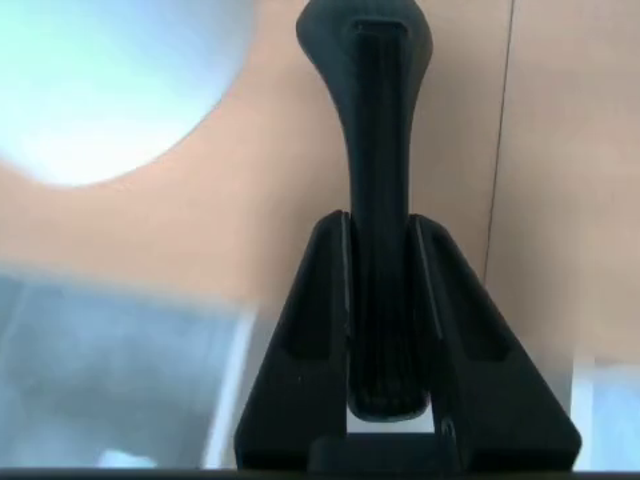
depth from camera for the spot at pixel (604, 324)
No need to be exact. Approximately 0.15 metres
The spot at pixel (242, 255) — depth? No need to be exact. Approximately 0.19 metres
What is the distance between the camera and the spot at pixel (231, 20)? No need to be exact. Approximately 0.21 metres
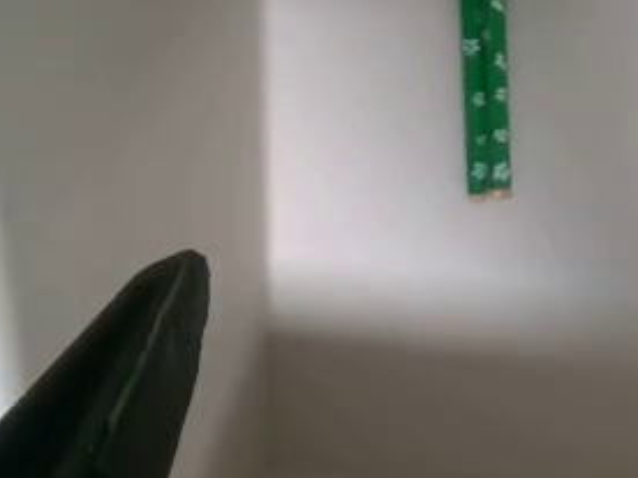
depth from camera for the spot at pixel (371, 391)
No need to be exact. Approximately 0.28 metres
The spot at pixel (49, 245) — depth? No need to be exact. Approximately 0.16 metres
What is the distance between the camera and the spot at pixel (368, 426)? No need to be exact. Approximately 0.29 metres
